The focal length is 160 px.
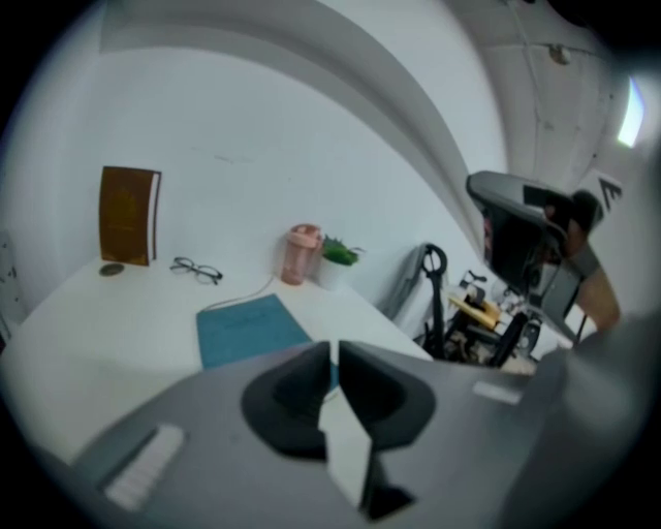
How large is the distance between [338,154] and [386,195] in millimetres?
260

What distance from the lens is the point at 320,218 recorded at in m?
0.476

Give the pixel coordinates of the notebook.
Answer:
[248, 329]

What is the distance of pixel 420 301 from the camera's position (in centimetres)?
116.4

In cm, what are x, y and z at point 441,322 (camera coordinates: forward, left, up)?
(59.5, -49.6, -26.6)

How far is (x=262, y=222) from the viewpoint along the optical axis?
396 mm

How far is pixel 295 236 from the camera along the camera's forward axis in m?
0.396

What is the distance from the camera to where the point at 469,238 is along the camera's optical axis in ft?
4.311

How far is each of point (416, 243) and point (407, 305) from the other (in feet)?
1.261

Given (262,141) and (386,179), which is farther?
(386,179)

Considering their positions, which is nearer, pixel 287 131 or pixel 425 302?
pixel 287 131

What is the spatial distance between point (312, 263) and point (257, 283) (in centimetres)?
19.5

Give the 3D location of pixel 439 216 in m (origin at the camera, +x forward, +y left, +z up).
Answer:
(0.838, -0.672, 0.300)

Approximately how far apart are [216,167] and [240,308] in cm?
33.0

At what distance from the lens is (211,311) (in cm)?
23.8

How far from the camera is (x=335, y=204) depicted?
1.580 feet

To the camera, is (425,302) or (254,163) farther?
(425,302)

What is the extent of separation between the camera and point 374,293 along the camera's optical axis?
0.785 metres
